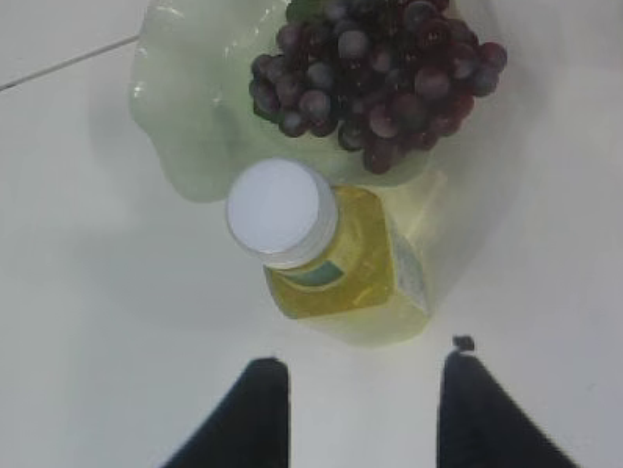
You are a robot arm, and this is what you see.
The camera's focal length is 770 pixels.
### How much distance separates the camera from the spot at pixel (x=559, y=324)? Roughly is fine. Spell it out.
forty-four centimetres

### What's the range from the camera to the spot at pixel (x=428, y=13)? Roughly is fine. Spell it out.
forty-one centimetres

### Depth of the spot at pixel (x=354, y=16) from the viewer? Roughly is fine. Spell it out.
forty-five centimetres

### how far between the spot at pixel (x=559, y=324) and the spot at pixel (x=160, y=342)
Roughly is fine. Spell it out.
twenty-five centimetres

### Checking: how far is the spot at pixel (x=41, y=274) from my camera right now? Roughly is fine. Spell it out.
fifty-six centimetres

### How far off is the spot at pixel (x=19, y=356) from whoever took this picture? Roughly is fine. Spell it out.
fifty-four centimetres

### Work out how far the spot at pixel (x=160, y=342) is from the camera's viewpoint. Roughly is fine. Spell it out.
fifty-one centimetres

